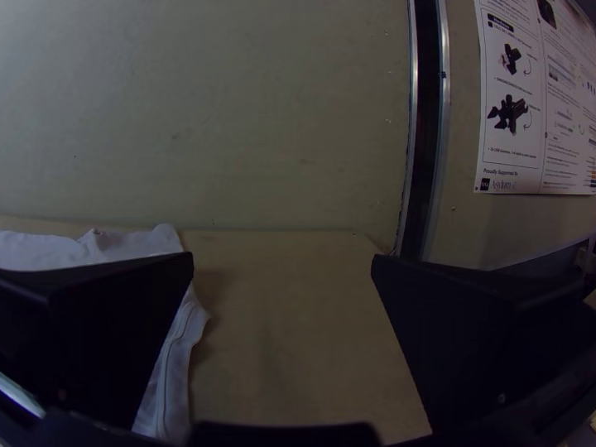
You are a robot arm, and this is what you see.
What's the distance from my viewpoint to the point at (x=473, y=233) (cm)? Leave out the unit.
67.4
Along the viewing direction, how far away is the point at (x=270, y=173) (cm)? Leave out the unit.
54.8
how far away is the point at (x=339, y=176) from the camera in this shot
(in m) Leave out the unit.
0.573
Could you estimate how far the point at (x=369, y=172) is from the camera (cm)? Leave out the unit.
58.1
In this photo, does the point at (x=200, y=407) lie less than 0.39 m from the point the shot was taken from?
yep
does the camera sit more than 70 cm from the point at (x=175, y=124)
nope
